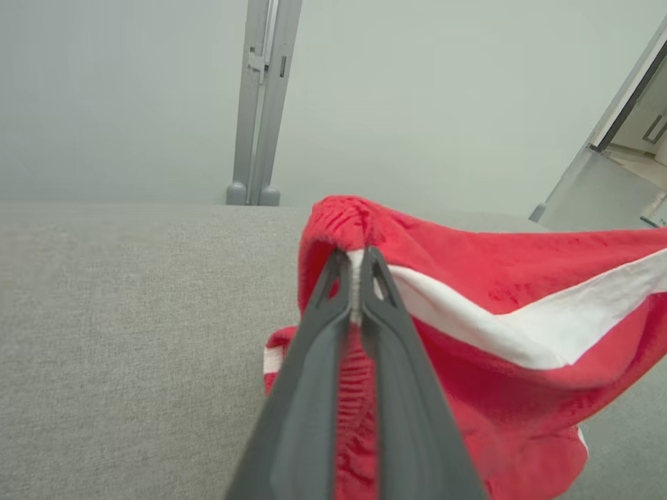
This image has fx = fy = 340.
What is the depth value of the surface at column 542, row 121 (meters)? 0.889m.
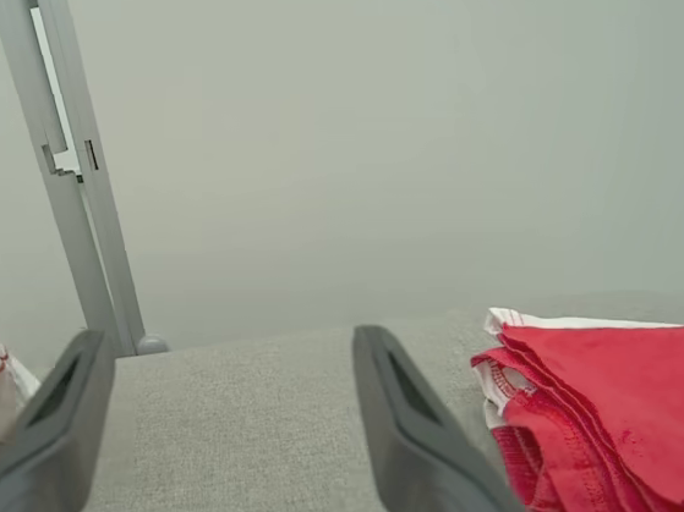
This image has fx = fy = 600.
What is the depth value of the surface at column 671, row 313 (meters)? 0.495m.
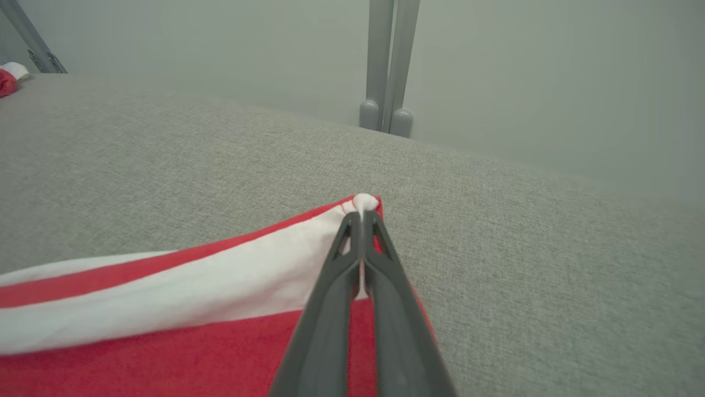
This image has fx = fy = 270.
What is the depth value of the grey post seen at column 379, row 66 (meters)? 0.487m.
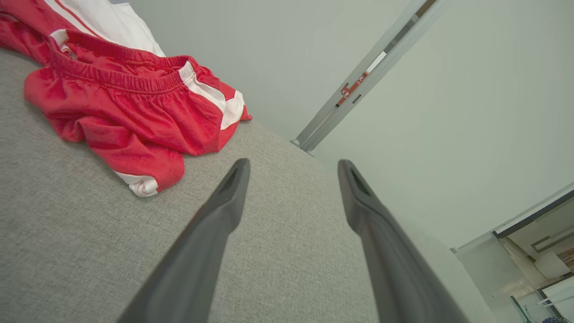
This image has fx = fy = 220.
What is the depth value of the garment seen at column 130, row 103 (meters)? 0.215m.
